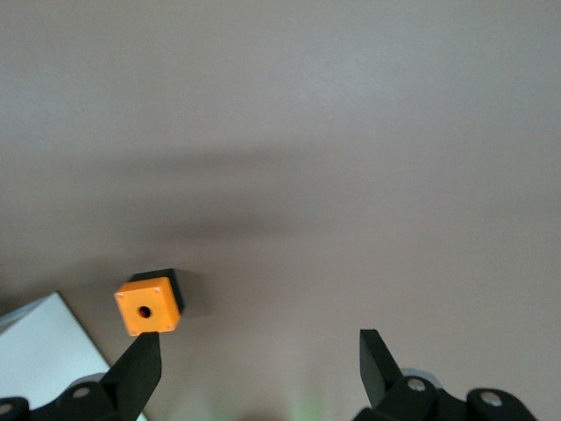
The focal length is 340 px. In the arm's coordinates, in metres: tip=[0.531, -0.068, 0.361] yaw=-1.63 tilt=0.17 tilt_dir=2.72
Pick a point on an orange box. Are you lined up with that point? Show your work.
Orange box: at (146, 303)
Where the gripper would land: (287, 186)
Gap right in the image ≈ -0.209 m
Gap up in the image ≈ -0.164 m
Image right, in the arm's axes = (cos(yaw), sin(yaw)) = (cos(-1.63), sin(-1.63)) = (-0.059, -0.998)
Image up, in the arm's axes = (-sin(yaw), cos(yaw)) = (0.998, -0.059)
Move = gap right × image right + gap up × image up = -0.209 × (-0.059, -0.998) + (-0.164) × (0.998, -0.059) = (-0.151, 0.218) m
Target = tip + move = (0.531, -0.068) + (-0.151, 0.218) = (0.380, 0.150) m
Distance to move = √((-0.151)² + 0.218²) = 0.265 m
Lined up (within 0.02 m)? 0.265 ≥ 0.02, so no
